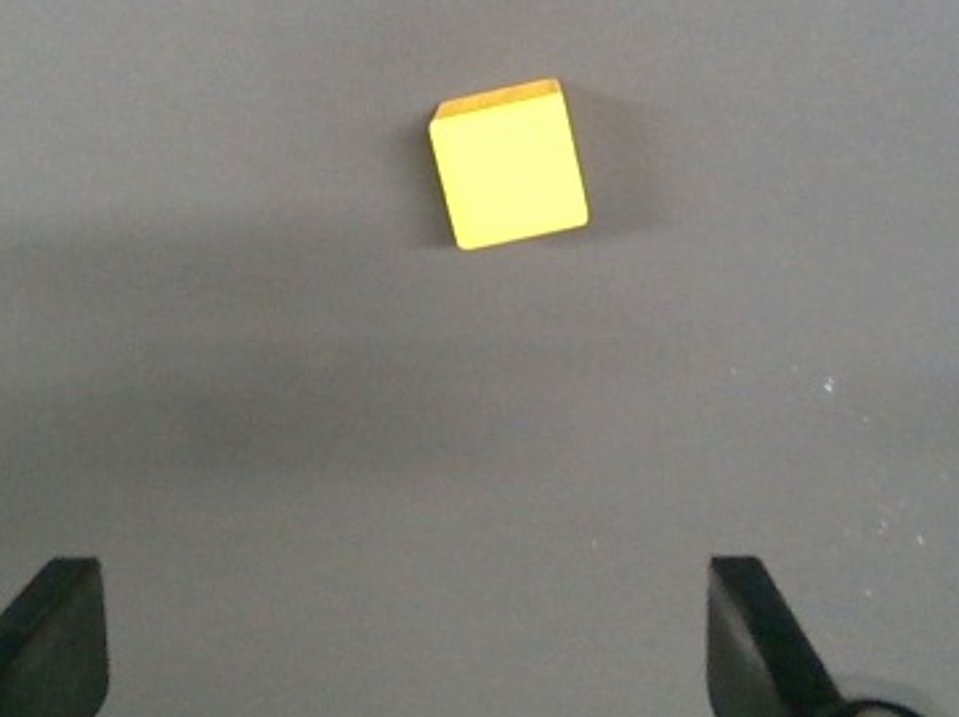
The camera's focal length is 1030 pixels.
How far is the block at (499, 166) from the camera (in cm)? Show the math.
Real size ≈ 4.9 cm
Edge pixels: (442, 179), (574, 150)
Apparent size = √((574 - 442)² + (179 - 150)²) = 135 px
Distance from the camera = focal length × real size / apparent size = 1030 × 4.9 / 135 = 37.4 cm
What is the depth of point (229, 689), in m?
0.495
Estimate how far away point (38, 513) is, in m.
0.477
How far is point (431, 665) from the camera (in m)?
0.486
